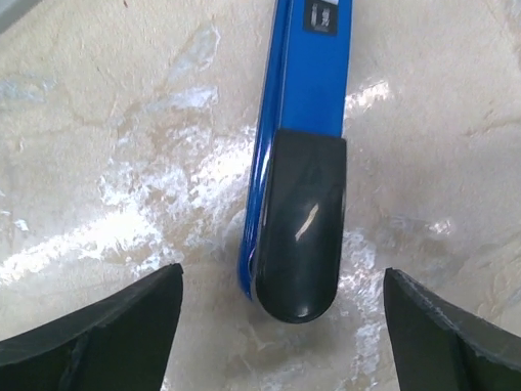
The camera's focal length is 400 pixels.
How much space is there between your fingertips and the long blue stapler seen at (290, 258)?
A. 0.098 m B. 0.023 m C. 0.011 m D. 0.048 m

B.

